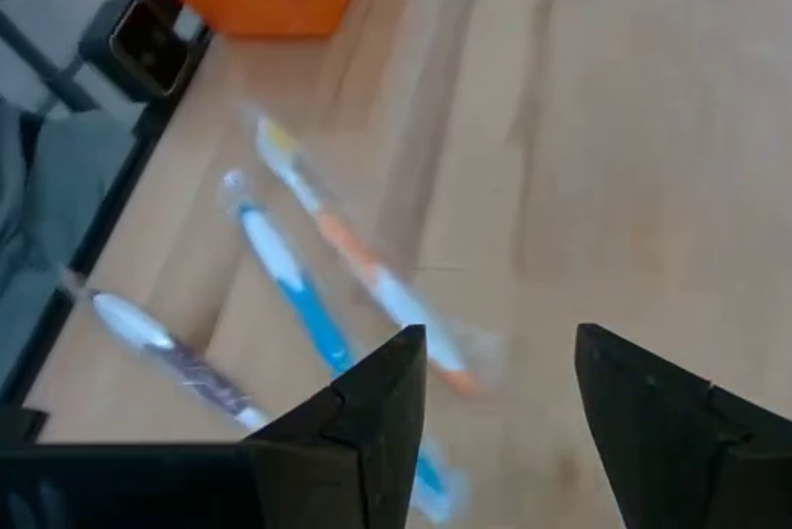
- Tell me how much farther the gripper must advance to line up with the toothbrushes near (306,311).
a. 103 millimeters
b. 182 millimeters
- a
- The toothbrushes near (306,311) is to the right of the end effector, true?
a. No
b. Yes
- a
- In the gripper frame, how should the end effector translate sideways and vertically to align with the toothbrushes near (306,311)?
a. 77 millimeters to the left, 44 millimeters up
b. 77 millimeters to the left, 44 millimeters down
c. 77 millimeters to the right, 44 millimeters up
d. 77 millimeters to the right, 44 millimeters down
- b
